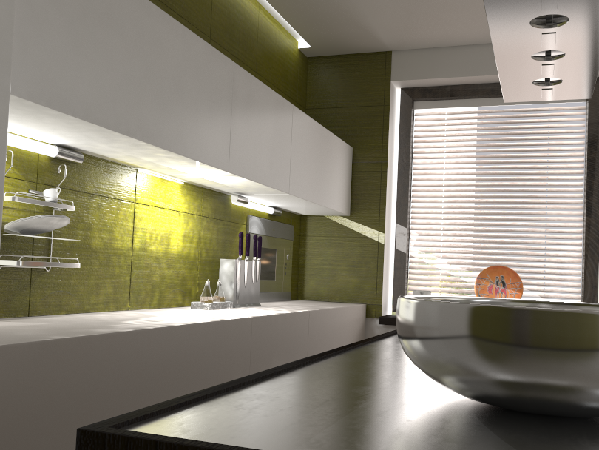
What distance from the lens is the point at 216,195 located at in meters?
3.15

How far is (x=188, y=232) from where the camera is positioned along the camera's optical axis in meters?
2.91

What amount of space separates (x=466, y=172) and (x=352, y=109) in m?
0.82

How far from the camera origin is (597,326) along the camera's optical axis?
1.73ft

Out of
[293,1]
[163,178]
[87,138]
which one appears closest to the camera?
[87,138]

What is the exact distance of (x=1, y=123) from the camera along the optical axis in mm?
1303

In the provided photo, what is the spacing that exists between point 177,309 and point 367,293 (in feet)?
5.44

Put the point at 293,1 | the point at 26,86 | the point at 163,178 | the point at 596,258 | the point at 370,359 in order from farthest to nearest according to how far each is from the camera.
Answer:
the point at 596,258 > the point at 293,1 > the point at 163,178 > the point at 26,86 > the point at 370,359

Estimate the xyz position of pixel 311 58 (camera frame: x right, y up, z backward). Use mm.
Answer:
(80, 1089, -4321)

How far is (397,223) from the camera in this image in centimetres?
419

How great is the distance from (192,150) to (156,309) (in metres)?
0.72

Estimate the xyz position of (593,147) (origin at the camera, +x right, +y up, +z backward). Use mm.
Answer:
(1712, 450, -3825)

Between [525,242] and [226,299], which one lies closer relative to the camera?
[226,299]

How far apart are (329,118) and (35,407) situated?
10.3 ft

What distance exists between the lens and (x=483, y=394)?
0.60 metres

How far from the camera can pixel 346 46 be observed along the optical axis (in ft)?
13.4

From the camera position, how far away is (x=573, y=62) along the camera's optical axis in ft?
7.10

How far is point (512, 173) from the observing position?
4.00m

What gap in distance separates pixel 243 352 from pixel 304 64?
242 centimetres

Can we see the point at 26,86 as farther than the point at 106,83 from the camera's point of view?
No

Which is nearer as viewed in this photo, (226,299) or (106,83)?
(106,83)

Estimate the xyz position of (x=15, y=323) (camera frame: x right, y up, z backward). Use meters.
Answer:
(-0.77, -0.27, -1.77)

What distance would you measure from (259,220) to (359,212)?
796 mm
